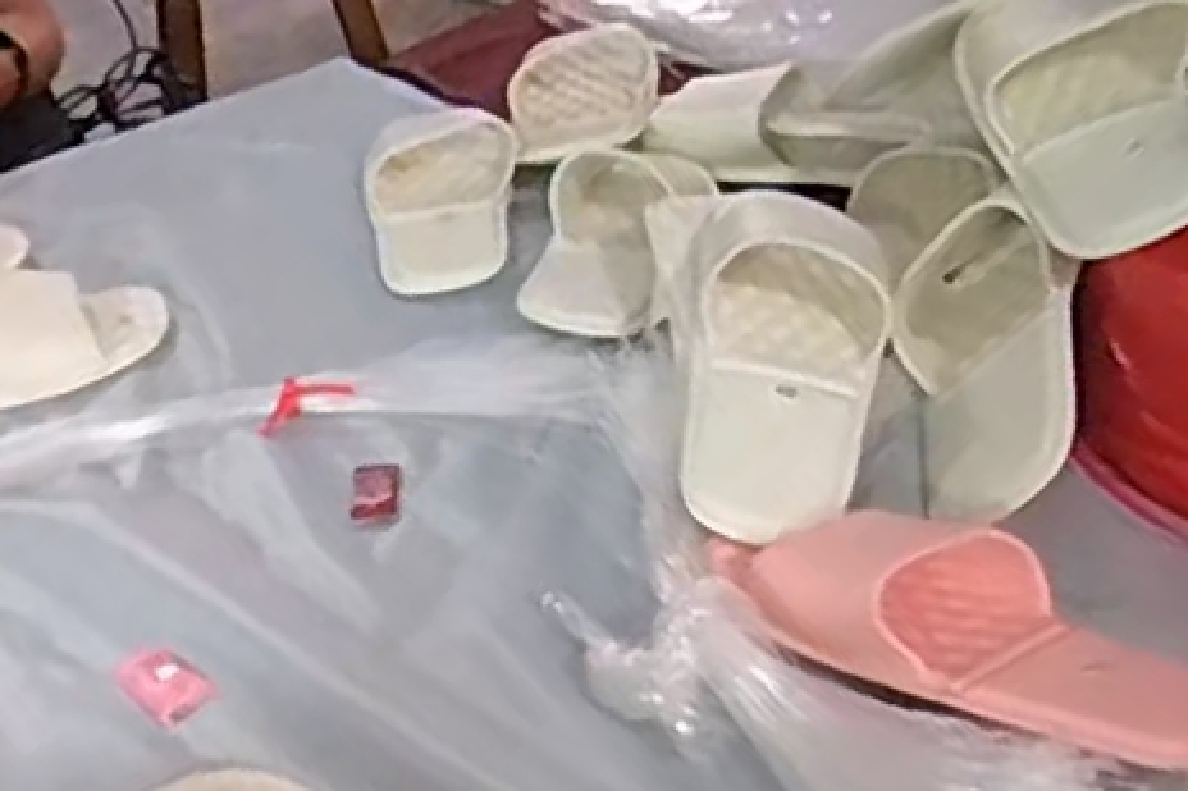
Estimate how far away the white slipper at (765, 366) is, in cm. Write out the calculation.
Opposite edges: (763, 190), (763, 545)
Actual size parallel to the image plane: about 18.0 cm
Apparent size = 545 - 190 = 355 px
Focal length: about 1450 px
Depth = focal length * actual size / apparent size = 1450 * 18.0 / 355 = 73.5 cm
